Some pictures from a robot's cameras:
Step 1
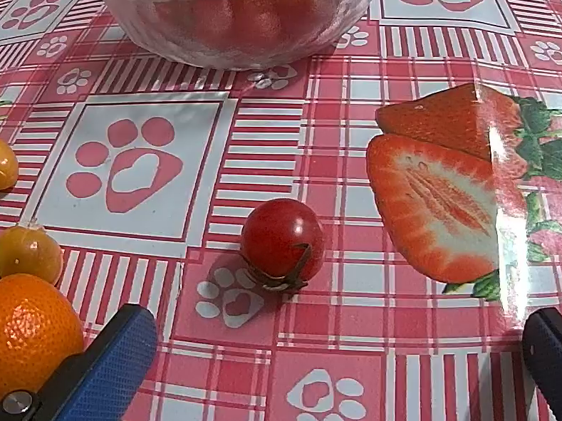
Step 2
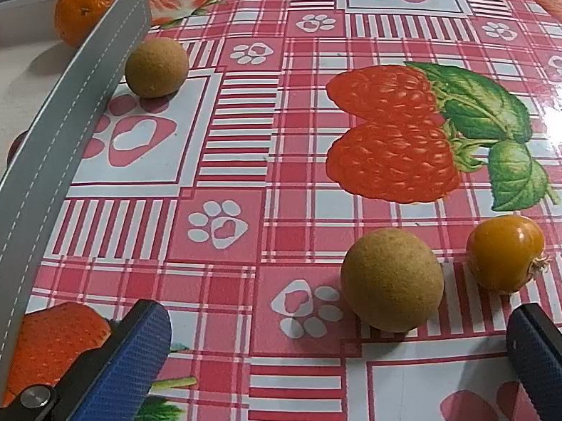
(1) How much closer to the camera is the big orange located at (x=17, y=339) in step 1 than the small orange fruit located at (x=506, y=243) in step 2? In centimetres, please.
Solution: 3.5 cm.
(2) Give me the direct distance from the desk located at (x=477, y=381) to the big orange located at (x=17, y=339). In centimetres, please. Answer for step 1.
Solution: About 11.6 cm.
